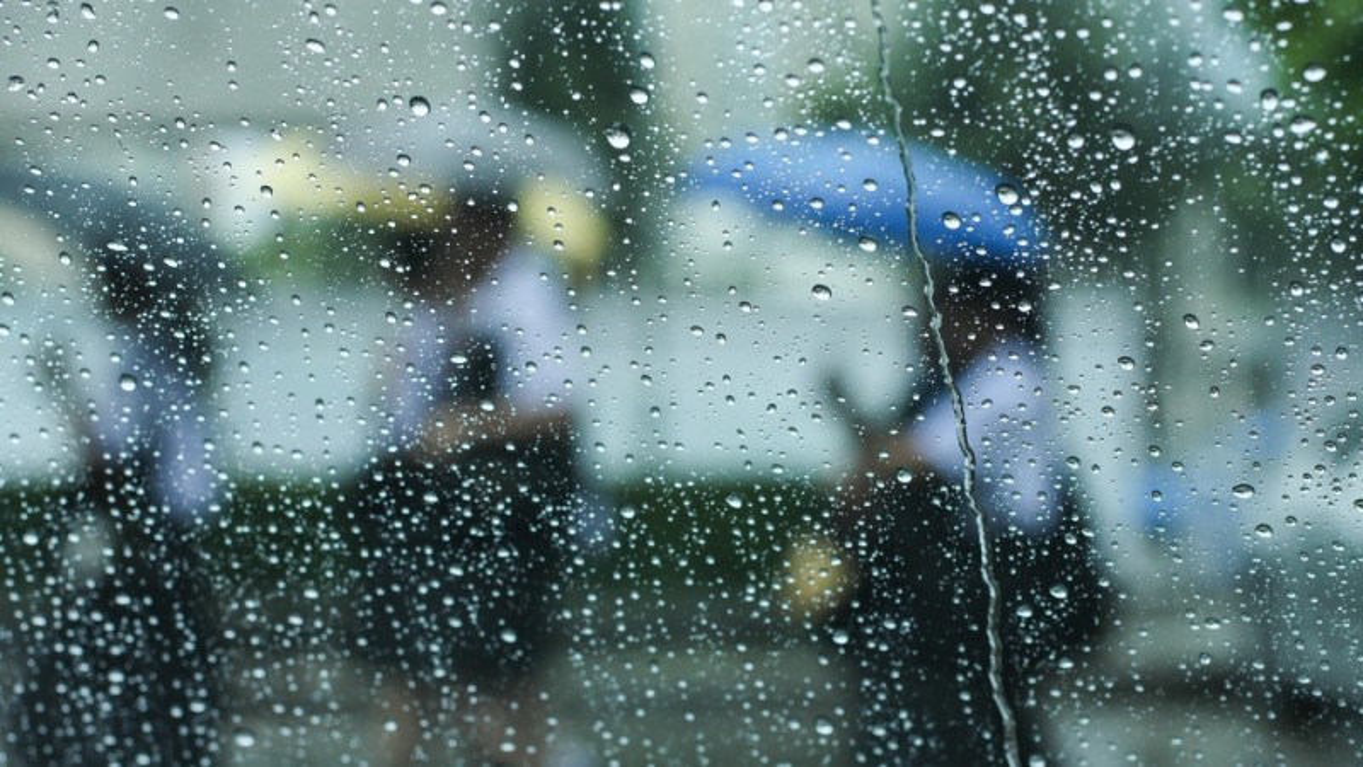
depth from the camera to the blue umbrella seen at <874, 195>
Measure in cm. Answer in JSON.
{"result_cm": 481.3}
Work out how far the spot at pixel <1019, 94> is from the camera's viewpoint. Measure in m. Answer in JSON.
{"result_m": 4.744}
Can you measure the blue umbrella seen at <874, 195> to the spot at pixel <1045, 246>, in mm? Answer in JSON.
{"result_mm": 480}
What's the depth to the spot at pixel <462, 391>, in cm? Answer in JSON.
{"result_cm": 487.7}
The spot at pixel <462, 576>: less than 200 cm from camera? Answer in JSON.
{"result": false}
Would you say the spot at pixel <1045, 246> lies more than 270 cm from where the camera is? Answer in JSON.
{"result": true}
